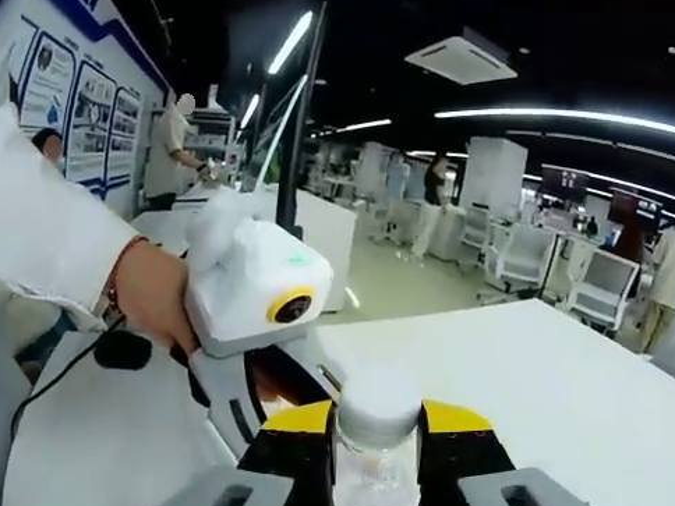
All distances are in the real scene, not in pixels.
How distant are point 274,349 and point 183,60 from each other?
17.015 feet

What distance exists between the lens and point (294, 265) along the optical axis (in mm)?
137

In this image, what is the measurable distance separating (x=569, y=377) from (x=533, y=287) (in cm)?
249.6

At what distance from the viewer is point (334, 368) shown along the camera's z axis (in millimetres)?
190

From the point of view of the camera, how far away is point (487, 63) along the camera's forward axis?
229.0 centimetres

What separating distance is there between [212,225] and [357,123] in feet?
18.16

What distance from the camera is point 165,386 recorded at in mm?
296

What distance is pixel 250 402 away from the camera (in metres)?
0.14

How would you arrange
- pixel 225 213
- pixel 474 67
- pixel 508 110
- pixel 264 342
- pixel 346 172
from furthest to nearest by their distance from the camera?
pixel 346 172, pixel 508 110, pixel 474 67, pixel 264 342, pixel 225 213

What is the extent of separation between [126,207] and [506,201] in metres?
6.07

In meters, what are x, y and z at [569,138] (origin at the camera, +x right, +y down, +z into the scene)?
(4.279, -2.287, 3.974)

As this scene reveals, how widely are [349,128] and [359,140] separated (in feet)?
0.93

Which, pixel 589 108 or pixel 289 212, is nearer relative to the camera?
pixel 289 212

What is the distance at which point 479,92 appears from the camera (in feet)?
11.82

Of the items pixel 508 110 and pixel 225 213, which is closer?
pixel 225 213

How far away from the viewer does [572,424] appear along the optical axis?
26.5 centimetres

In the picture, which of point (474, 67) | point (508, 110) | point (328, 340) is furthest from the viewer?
point (508, 110)

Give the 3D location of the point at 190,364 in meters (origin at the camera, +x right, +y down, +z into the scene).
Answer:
(-0.080, 0.058, 0.136)

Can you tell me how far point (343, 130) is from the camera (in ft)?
16.82

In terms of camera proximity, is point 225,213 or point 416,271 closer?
point 225,213

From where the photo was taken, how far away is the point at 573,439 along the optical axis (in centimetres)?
23.6

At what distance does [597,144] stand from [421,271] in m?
4.35

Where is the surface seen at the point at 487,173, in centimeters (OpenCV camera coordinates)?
(257.5, -143.5, 454.5)
